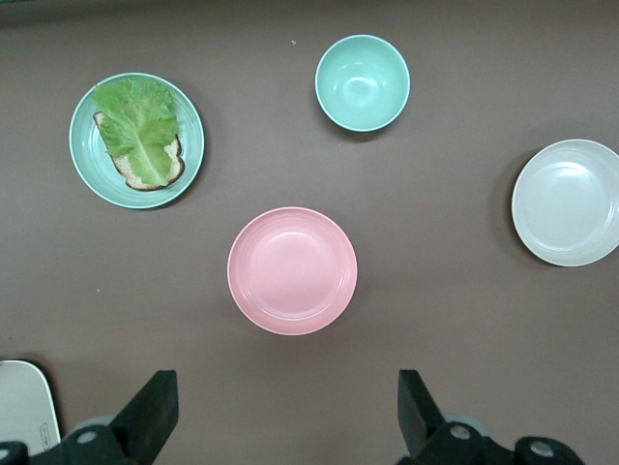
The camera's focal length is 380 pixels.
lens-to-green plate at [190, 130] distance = 22.3 inches
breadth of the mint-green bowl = 5.4 inches
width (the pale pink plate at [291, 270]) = 7.7 inches
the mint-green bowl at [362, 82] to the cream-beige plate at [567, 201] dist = 14.4 inches
